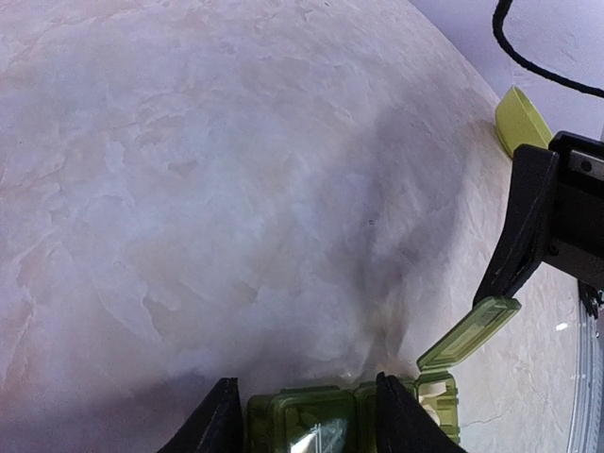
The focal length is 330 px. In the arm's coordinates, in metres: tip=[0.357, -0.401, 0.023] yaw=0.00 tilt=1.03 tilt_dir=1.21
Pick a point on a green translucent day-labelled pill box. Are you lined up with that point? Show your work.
Green translucent day-labelled pill box: at (317, 419)
Spot straight below the gripper: (307, 391)
Error right in the picture ≈ -0.002 m
Error up in the picture ≈ -0.008 m
Picture right, in the arm's axes = (cos(yaw), sin(yaw)) = (cos(0.00), sin(0.00)) = (1.000, 0.000)
Picture up, in the arm's axes = (-sin(yaw), cos(yaw)) = (0.000, 1.000)
Move = error right × picture right + error up × picture up = -0.002 × (1.000, 0.000) + (-0.008) × (0.000, 1.000) = (-0.002, -0.008) m
Target = tip + move = (0.357, -0.401) + (-0.002, -0.008) = (0.355, -0.409) m
Length of the move = √((-0.002)² + (-0.008)²) = 0.008 m
Lined up (within 0.02 m)? 0.008 < 0.02, so yes
